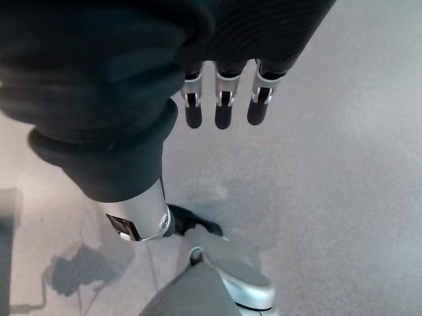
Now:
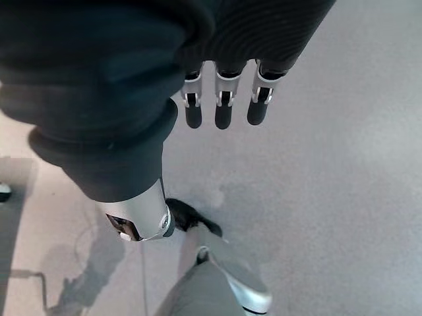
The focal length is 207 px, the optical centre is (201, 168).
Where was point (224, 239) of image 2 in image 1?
[223, 237]
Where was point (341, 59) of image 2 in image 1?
[315, 36]
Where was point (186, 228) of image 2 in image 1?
[183, 232]
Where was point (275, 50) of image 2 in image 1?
on the gripper
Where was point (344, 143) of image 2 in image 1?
[331, 121]
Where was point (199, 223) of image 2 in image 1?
[197, 225]
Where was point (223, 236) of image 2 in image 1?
[224, 234]
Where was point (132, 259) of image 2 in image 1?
[135, 273]
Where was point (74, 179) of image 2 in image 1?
on the gripper
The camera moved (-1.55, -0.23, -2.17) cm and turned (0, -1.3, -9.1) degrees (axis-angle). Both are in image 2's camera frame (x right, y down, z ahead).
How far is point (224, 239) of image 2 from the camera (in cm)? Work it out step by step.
Match in image 1: (223, 237)
Lens distortion: small
Corrected for the turn = (223, 237) rotated by (0, 1.3, 9.1) degrees = (217, 240)
Disparity in x = 217 − 224 = -7 px, too small to triangulate
Depth ≈ 58.3 cm
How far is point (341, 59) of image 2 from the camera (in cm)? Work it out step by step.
Match in image 1: (315, 36)
Lens distortion: small
Corrected for the turn = (315, 36) rotated by (0, 1.3, 9.1) degrees = (341, 54)
Disparity in y = 54 − 59 = -5 px, too small to triangulate
Depth ≈ 65.4 cm
